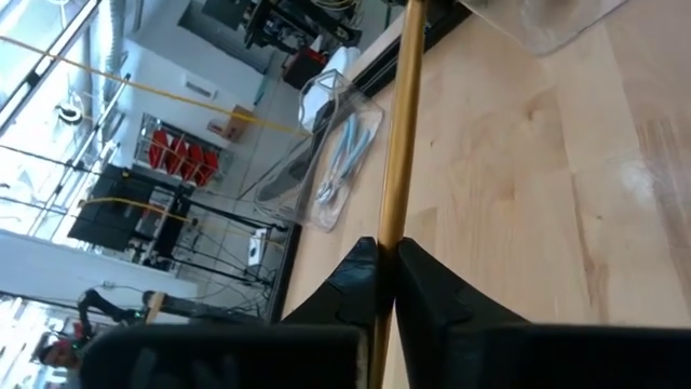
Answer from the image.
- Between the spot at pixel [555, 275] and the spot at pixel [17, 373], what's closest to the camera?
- The spot at pixel [555, 275].
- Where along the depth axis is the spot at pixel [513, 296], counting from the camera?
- About 27 cm.
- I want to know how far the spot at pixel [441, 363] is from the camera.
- About 6 cm.
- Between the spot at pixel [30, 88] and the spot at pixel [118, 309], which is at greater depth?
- The spot at pixel [30, 88].
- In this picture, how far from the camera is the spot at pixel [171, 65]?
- About 517 cm.
